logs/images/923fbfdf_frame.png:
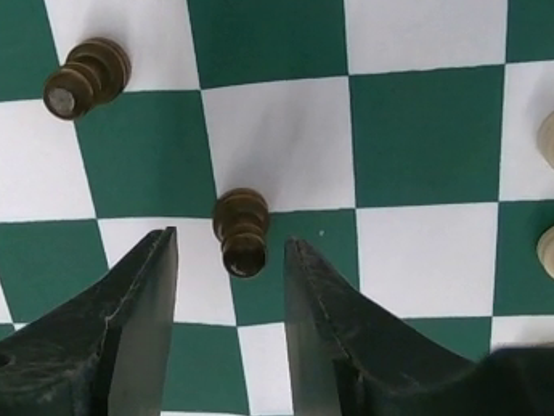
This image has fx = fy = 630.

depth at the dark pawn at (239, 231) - 154 millimetres
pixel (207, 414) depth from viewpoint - 211 millimetres
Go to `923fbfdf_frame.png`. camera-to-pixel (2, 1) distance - 151 millimetres
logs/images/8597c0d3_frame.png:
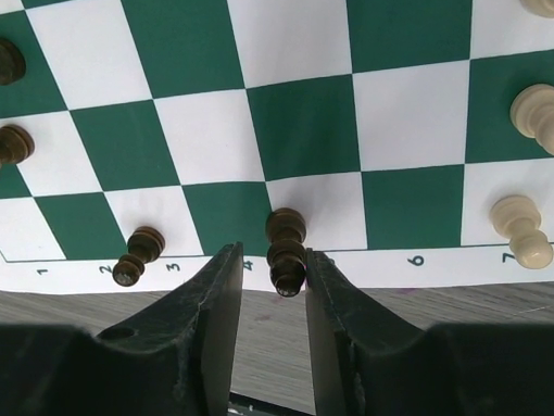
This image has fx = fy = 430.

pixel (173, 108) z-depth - 159 millimetres
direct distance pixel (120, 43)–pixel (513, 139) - 140 millimetres
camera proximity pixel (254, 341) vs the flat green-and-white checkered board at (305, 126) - the flat green-and-white checkered board at (305, 126)
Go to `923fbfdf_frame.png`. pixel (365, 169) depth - 166 millimetres
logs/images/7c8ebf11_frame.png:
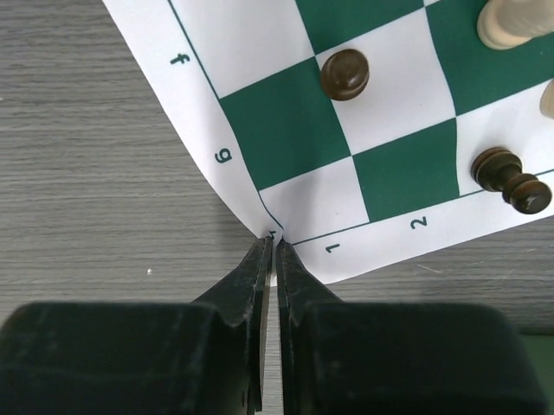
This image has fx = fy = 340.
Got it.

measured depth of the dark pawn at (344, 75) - 113 millimetres
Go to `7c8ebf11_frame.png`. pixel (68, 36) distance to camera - 115 millimetres
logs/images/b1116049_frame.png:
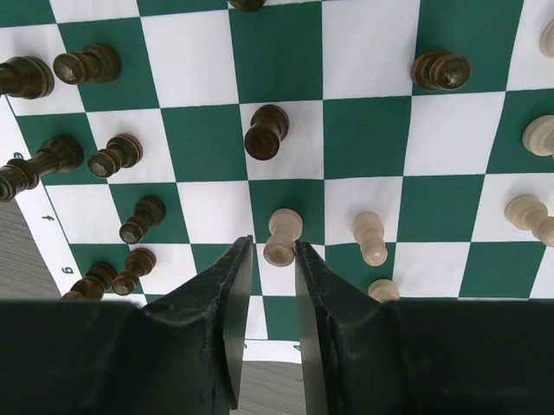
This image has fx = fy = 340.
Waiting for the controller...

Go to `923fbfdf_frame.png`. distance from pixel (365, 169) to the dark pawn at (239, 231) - 38 millimetres
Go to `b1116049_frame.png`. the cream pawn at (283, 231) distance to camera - 158 millimetres
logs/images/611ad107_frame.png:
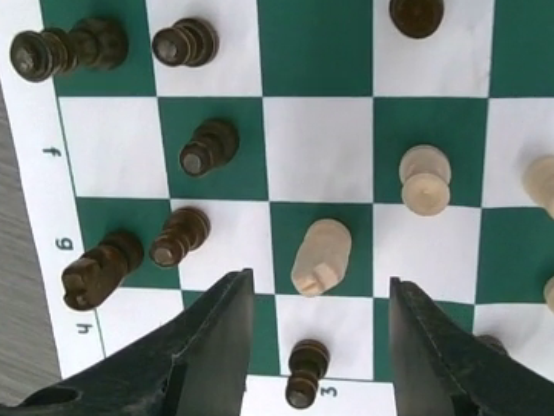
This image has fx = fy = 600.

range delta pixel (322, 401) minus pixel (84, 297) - 40 millimetres
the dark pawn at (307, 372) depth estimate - 217 millimetres
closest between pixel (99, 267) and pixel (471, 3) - pixel (471, 3)
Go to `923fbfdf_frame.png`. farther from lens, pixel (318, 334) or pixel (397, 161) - pixel (397, 161)
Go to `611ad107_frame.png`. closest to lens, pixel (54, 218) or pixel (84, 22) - pixel (84, 22)
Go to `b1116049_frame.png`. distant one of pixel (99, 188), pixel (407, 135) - pixel (99, 188)
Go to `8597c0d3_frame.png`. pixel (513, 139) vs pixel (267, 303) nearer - pixel (513, 139)
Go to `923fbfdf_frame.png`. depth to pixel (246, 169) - 168 millimetres
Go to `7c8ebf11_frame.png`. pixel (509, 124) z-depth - 124 millimetres
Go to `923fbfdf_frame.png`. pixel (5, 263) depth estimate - 189 millimetres
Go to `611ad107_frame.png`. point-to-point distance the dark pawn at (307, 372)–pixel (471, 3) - 136 millimetres
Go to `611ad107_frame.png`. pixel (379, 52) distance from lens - 190 millimetres
